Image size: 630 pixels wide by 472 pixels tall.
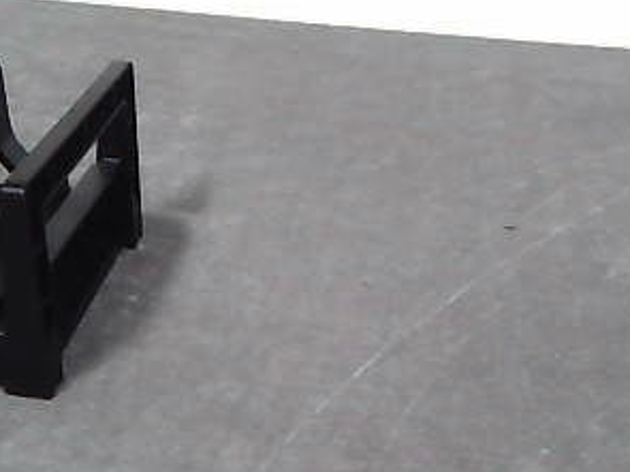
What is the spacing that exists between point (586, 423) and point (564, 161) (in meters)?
0.224

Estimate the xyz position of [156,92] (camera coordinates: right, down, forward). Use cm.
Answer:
(-9.2, -8.3, 57.1)

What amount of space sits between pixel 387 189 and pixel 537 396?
16.8cm

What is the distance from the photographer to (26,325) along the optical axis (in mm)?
314

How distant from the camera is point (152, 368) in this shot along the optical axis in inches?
13.43

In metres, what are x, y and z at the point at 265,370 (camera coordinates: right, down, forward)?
(-0.018, 0.048, 0.344)

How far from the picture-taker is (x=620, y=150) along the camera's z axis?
1.761 ft

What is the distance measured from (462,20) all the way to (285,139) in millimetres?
232

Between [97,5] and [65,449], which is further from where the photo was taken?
[97,5]

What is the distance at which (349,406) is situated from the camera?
328 mm

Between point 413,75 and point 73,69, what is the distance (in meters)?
0.210

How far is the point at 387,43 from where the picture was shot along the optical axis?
677 millimetres

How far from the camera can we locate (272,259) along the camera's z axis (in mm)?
412

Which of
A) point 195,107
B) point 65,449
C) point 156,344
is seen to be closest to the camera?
point 65,449

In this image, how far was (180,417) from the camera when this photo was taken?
318mm

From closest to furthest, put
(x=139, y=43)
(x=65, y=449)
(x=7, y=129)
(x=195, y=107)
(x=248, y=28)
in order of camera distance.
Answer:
1. (x=65, y=449)
2. (x=7, y=129)
3. (x=195, y=107)
4. (x=139, y=43)
5. (x=248, y=28)

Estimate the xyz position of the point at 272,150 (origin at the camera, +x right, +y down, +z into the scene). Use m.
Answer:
(-0.022, -0.045, 0.510)

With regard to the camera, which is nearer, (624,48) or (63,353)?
(63,353)

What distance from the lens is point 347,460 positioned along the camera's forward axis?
0.304 m

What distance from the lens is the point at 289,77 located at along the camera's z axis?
0.606 m

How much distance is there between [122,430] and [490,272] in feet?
0.584

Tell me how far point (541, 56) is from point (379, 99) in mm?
152

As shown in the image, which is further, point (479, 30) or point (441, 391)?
point (479, 30)
